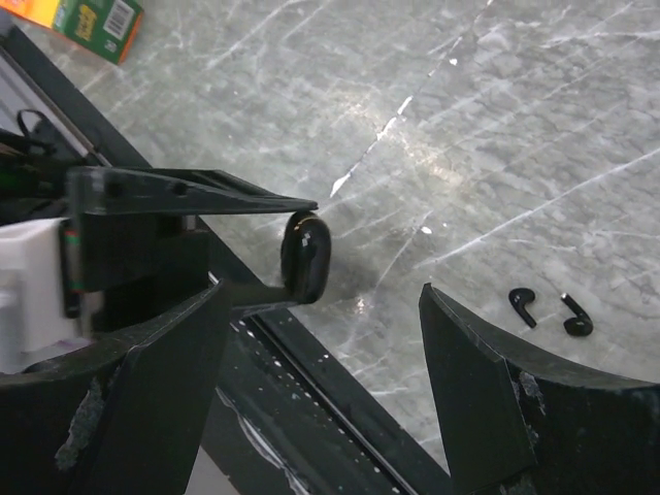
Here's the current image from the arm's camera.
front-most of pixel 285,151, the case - The case.
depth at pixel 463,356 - 9.7 cm.
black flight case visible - No.
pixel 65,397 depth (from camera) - 6.1 cm.
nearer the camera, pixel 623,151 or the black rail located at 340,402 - Pixel 623,151.
